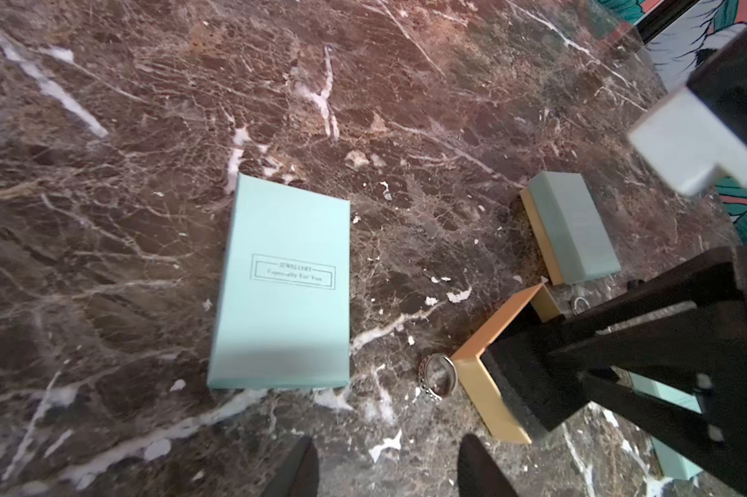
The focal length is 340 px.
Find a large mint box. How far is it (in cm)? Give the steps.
Pixel: (280, 339)
Opposite edges: (276, 387), (304, 191)
Size in pixels = √((304 − 276)² + (387 − 191)²) = 198 px
True size ≈ 7.9 cm
Depth = focal length × true size / size in pixels = 340 × 7.9 / 198 = 13.6 cm
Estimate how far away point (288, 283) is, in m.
0.138
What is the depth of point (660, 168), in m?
0.117
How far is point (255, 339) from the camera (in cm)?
12.5
